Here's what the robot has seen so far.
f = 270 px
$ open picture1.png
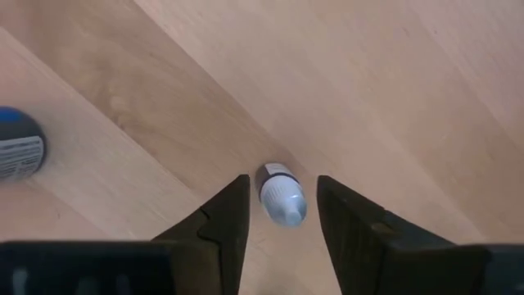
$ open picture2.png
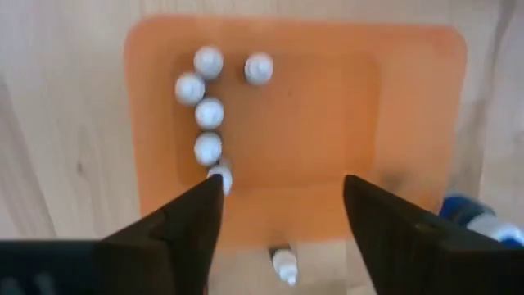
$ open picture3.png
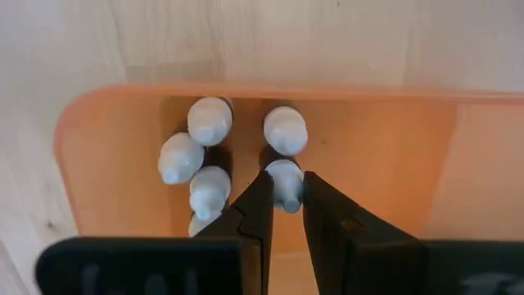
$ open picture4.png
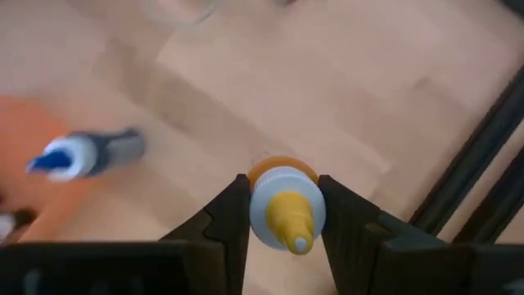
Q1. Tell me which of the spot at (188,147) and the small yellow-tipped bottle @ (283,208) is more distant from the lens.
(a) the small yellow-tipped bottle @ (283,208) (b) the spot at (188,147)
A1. b

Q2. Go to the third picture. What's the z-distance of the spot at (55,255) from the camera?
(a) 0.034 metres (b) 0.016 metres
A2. a

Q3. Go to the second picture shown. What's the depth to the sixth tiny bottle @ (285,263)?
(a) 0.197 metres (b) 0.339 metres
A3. a

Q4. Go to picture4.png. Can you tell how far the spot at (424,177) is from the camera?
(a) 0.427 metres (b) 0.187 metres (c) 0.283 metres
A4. c

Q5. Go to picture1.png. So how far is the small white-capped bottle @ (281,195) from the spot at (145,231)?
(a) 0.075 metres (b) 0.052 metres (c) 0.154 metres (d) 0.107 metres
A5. a

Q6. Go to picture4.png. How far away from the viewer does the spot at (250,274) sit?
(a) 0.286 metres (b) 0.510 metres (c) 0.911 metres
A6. a

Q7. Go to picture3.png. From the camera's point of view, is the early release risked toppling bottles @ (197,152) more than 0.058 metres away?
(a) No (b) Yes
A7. b

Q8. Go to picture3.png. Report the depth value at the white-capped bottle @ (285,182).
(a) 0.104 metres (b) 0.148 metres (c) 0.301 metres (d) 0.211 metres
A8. a

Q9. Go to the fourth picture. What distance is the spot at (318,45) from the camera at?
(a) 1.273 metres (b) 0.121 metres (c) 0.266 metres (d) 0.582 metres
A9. c

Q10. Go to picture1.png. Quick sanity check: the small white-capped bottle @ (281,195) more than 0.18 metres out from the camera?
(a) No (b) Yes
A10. a

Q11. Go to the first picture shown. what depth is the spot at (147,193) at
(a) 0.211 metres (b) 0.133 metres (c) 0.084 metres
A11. b

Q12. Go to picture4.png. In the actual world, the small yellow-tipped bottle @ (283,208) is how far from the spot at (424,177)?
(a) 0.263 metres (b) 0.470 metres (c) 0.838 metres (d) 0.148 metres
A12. a

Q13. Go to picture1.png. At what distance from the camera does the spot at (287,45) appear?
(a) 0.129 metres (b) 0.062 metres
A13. a

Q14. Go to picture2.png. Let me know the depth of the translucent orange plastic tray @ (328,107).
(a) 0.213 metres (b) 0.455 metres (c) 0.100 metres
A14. a

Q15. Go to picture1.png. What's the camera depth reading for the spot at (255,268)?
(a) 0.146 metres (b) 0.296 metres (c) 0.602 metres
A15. a

